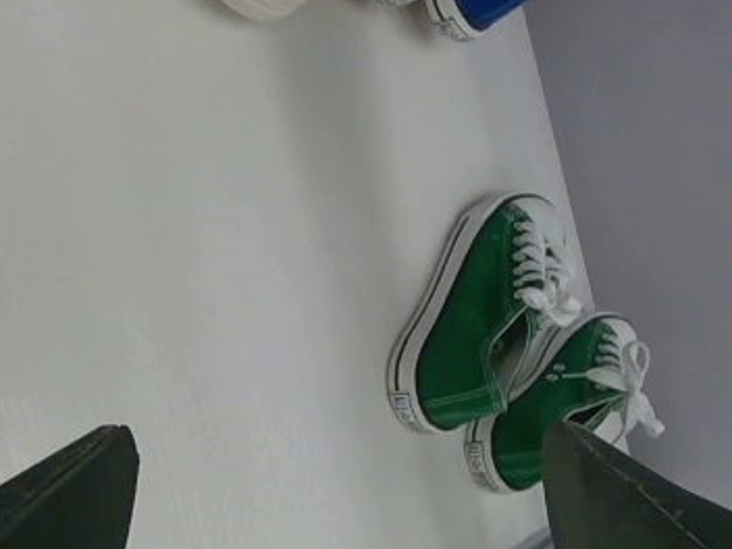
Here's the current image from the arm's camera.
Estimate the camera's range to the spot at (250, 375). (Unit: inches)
18.0 inches.

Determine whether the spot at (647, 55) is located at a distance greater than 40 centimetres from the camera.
Yes.

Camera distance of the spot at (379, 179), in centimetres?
58.8 centimetres.

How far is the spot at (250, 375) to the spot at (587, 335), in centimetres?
34.5 centimetres.

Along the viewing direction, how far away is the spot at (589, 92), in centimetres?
84.1 centimetres.

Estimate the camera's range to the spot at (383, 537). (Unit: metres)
0.512 metres.

